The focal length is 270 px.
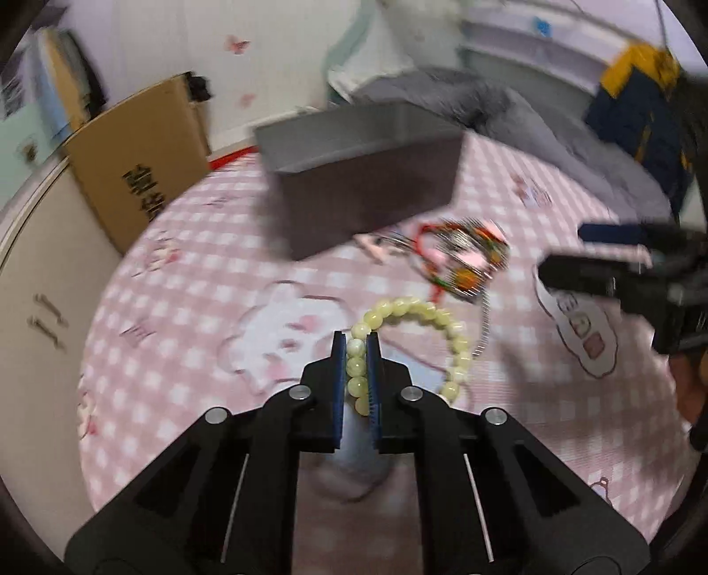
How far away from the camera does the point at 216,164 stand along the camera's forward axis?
1084 mm

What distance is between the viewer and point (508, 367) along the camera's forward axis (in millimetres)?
127

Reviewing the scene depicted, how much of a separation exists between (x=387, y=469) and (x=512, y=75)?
7.171ft

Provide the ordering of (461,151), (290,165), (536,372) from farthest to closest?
(290,165) > (461,151) > (536,372)

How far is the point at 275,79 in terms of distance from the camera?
1.208 meters

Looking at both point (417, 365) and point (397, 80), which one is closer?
point (417, 365)

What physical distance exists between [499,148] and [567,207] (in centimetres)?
13.0

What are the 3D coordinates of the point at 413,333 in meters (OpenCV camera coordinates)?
(0.031, 0.033, 0.145)

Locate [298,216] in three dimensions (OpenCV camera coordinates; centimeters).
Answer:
(-3.4, -3.3, 15.4)

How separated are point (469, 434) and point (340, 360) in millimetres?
54

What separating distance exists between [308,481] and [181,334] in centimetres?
11.5

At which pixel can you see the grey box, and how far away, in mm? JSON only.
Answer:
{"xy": [363, 177], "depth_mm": 155}

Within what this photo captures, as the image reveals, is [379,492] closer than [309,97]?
Yes

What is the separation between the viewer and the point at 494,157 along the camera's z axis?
28.1 centimetres

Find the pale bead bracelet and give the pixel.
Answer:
(401, 336)

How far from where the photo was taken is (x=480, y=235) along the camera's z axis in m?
0.180

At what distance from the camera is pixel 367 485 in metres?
0.094

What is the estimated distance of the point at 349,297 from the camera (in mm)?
162

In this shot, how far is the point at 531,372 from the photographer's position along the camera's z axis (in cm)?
12.3
